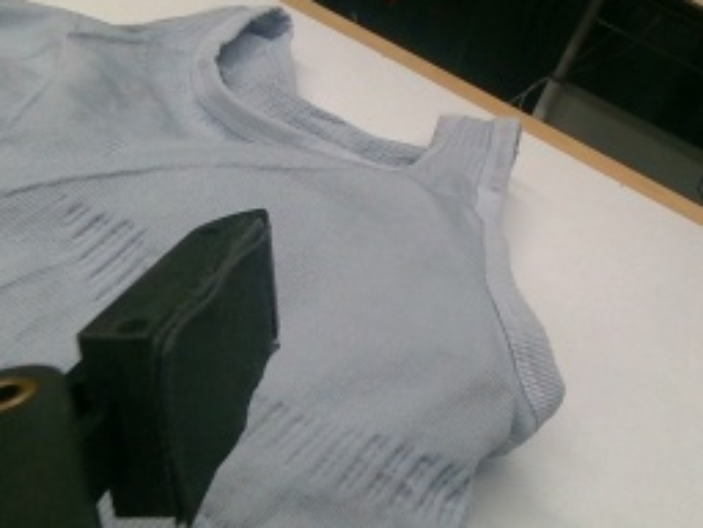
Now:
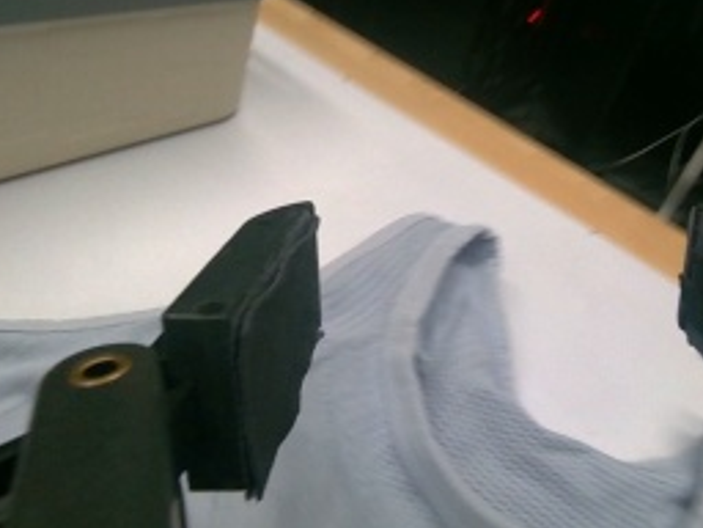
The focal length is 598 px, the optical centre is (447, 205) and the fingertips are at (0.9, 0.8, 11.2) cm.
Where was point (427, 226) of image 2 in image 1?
[235, 9]
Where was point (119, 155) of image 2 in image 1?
out of view
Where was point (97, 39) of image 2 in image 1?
out of view
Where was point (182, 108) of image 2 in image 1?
out of view
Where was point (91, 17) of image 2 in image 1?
out of view
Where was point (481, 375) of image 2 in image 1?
[270, 82]
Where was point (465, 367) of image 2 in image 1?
[257, 76]
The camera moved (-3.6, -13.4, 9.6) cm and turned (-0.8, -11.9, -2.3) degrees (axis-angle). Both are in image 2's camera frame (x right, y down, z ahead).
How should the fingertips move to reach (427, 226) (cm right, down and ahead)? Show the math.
In image 1: (235, 9)
Lens distortion: small
Without the rotation = (235, 9) rotated by (0.8, 11.9, 2.3) degrees = (374, 4)
Shift in y = 4 - 226 = -222 px
Pixels from centre = 4 - 205 = -201 px
Depth = (focal length * move down - pixels from centre * move ahead) / shift = (598 * (-13.4) - (-201) * 9.6) / (-222) = (-8013.2 - (-1929.6)) / (-222) = -6083.6 / (-222) = 27.4 cm
Right of the camera = (x - centre x) * depth / focal length = (427 - 447) * 27.4 / 598 = -0.9 cm
Down from the camera = (y - centre y) * depth / focal length = (226 - 205) * 27.4 / 598 = 1.0 cm
From the fingertips = (right, down, depth) - fingertips = (-0.9, 1.0, 27.4) - (0.9, 0.8, 11.2) = (-1.8, 0.2, 16.2) cm
Would closing now pinch that exact spot? no
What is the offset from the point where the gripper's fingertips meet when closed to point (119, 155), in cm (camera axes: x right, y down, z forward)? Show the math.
In image 1: out of view, so can't triangulate
Depth by eye ≈ 28.7 cm
Right of the camera ≈ -15.9 cm
Down from the camera ≈ -2.4 cm
From the fingertips = (right, down, depth) - fingertips = (-15.9, -2.4, 28.7) - (0.9, 0.8, 11.2) = (-16.8, -3.2, 17.5) cm
Would closing now pinch that exact spot? no
